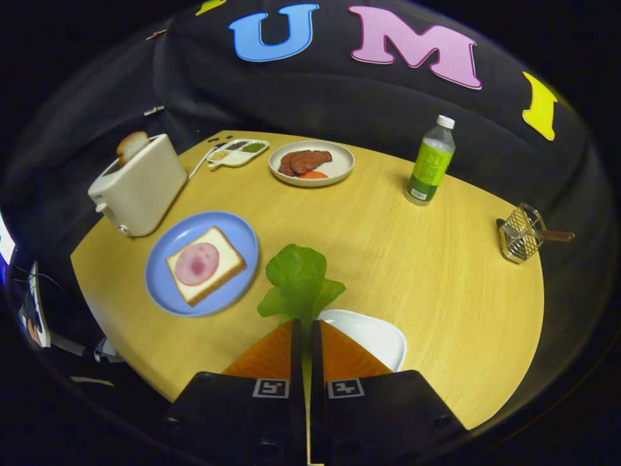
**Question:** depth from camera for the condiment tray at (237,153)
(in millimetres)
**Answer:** 551 mm

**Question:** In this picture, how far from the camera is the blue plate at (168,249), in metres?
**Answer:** 0.326 m

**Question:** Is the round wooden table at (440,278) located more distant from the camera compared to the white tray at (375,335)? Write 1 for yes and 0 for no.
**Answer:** 1

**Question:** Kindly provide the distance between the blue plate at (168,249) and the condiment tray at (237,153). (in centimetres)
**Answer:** 37.8 cm

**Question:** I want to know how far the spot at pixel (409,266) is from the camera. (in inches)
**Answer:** 12.2 in

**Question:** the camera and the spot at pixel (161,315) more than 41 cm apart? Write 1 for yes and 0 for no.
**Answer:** 0

